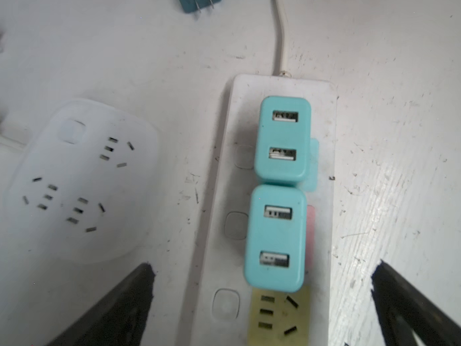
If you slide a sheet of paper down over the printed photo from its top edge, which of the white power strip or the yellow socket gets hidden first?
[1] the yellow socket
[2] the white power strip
2
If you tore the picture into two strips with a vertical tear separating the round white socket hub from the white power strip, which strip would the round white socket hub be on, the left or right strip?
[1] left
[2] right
1
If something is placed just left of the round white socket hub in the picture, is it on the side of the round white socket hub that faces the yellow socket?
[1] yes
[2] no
2
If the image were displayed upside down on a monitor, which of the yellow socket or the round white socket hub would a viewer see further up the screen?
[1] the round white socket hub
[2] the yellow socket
2
